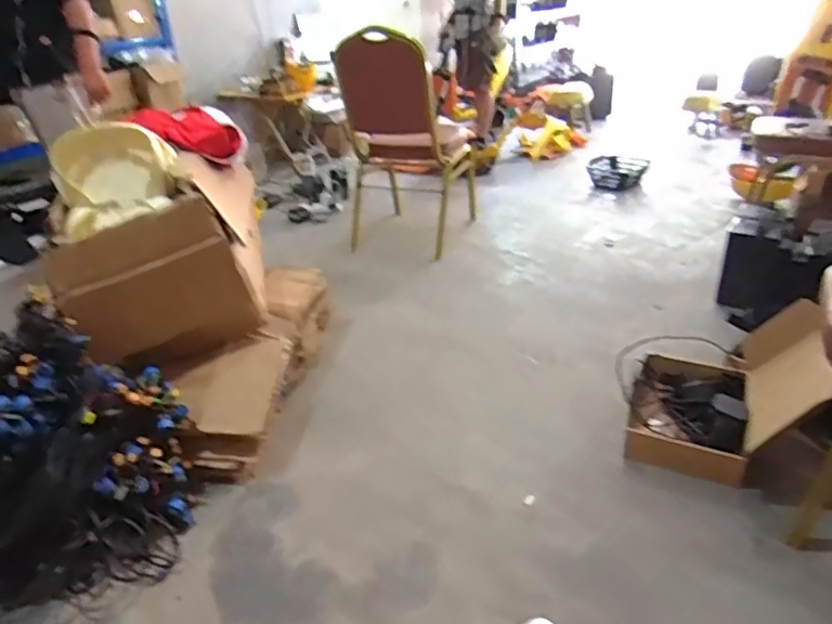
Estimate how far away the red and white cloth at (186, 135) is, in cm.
162.3
